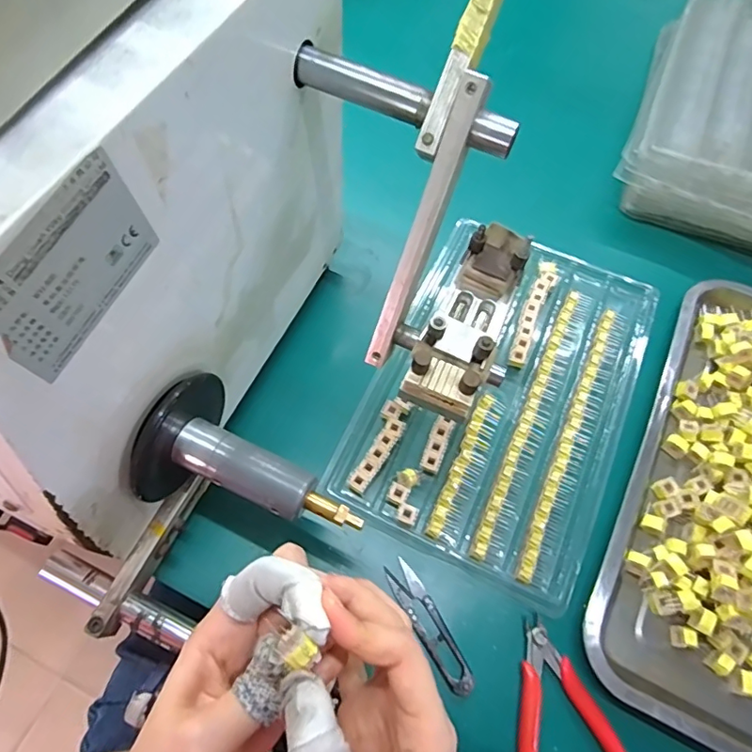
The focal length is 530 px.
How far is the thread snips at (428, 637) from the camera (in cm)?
39.7
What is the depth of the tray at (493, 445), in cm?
47.9
